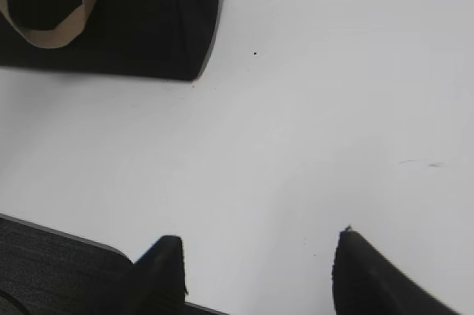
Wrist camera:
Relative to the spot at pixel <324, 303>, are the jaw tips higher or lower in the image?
Higher
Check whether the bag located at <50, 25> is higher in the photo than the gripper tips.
Yes
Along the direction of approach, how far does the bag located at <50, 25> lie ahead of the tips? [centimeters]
30.2 centimeters
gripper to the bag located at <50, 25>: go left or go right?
Left
